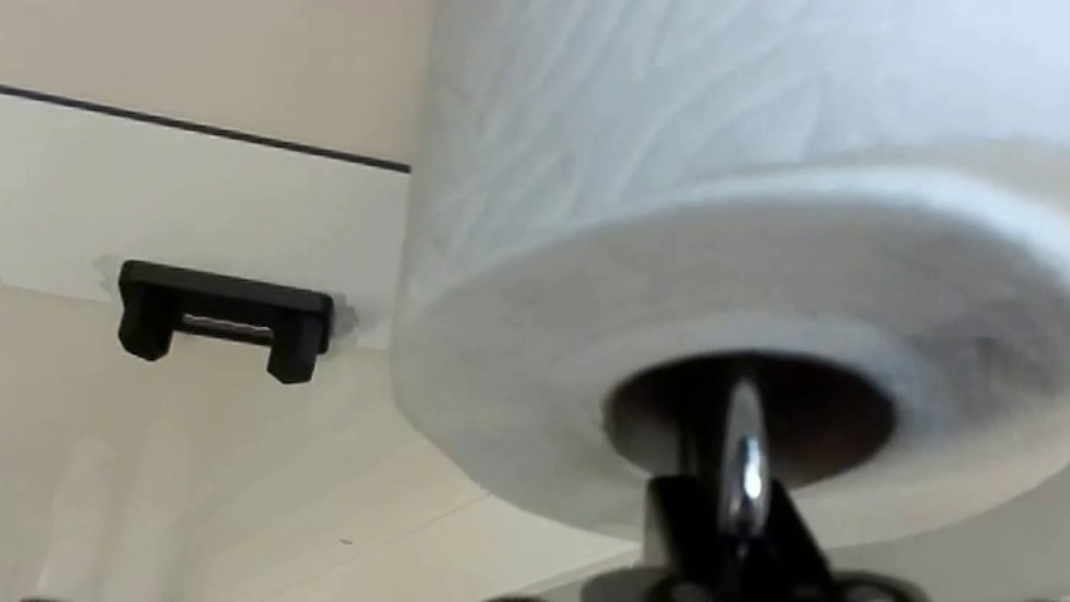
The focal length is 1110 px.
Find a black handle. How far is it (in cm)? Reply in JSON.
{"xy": [227, 307], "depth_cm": 73.1}
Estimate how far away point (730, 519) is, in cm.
14.8
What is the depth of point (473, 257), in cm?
13.1
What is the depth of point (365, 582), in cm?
117.0
